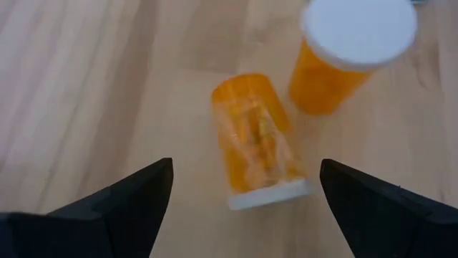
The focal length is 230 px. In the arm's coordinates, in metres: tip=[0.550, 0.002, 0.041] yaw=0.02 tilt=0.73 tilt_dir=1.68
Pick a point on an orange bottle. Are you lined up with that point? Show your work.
Orange bottle: pixel (358, 31)
Where the gripper would land if lowered straight down: (251, 171)
Gap right in the picture ≈ 0.045 m
Gap up in the picture ≈ 0.050 m
Picture right, in the arm's axes = (cos(yaw), sin(yaw)) = (cos(0.02), sin(0.02)) = (1.000, 0.020)
Picture up, in the arm's axes = (-sin(yaw), cos(yaw)) = (-0.020, 1.000)
Move = gap right × picture right + gap up × picture up = 0.045 × (1.000, 0.020) + 0.050 × (-0.020, 1.000) = (0.044, 0.051) m
Target = tip + move = (0.550, 0.002) + (0.044, 0.051) = (0.594, 0.053) m
Distance to move = √(0.044² + 0.051²) = 0.067 m
Lined up (within 0.02 m)? 0.067 ≥ 0.02, so no
